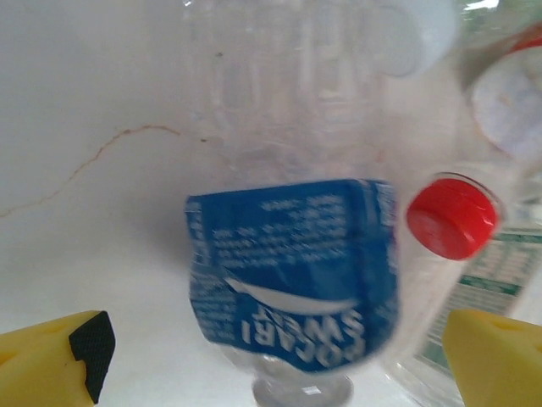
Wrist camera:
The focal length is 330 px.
Query: Would the red-capped bottle located at [451, 216] need a longer hook than the crushed blue-labelled bottle located at [291, 271] to pull it in to the camera?
[a] no
[b] yes
Result: b
Query: A time-of-flight sensor at the camera times light round trips. Which gives the longer round trip: the crushed blue-labelled bottle located at [291, 271] or the red-capped bottle located at [451, 216]?
[a] the red-capped bottle
[b] the crushed blue-labelled bottle
Result: a
Query: Suppose an object were set at the exact midpoint of the crushed blue-labelled bottle located at [291, 271] and the red-capped bottle located at [451, 216]. Would it show up right of the crushed blue-labelled bottle located at [291, 271] in the image?
[a] no
[b] yes
Result: b
Query: If you swept your gaze across the photo from one side edge to the other, which edge, left or right, should you start from to reach the red-capped bottle located at [451, 216] as late as possible?
[a] right
[b] left
Result: b
